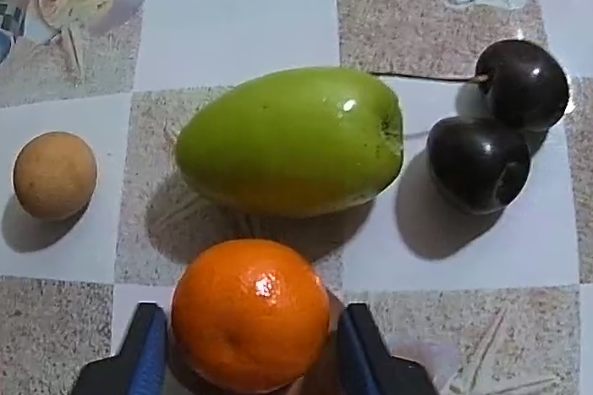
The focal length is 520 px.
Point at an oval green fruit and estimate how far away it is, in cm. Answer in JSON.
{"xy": [299, 143], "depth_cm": 11.3}
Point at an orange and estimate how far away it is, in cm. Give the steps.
Position in the image: (251, 307)
Edges: (171, 316), (329, 316)
Apparent size = 329 - 171 = 158 px
True size ≈ 3.6 cm
Depth = focal length · true size / apparent size = 520 · 3.6 / 158 = 11.8 cm
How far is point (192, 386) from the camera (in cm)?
13.5
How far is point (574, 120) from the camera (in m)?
0.13
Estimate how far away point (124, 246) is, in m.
0.15
